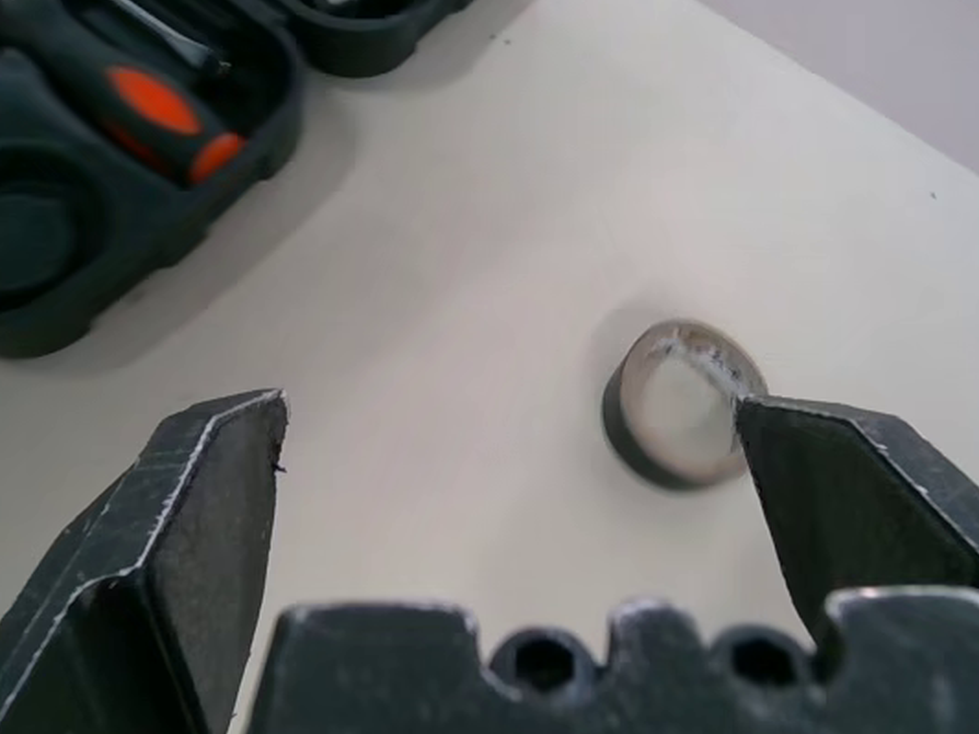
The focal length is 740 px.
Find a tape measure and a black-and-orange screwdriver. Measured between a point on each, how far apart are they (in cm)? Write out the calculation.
Tape measure: pixel (676, 389), depth ≈ 24.0 cm
Black-and-orange screwdriver: pixel (135, 102), depth ≈ 22.4 cm
Difference in the image plane ≈ 19.2 cm
Depth difference = 24.0 - 22.4 = 1.6 cm
Straight-line distance = √(difference in the image plane² + depth difference²) = √(19.2² + 1.6²) = 19.3 cm
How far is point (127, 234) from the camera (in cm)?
21.0
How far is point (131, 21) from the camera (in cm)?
24.6
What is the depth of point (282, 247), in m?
0.24
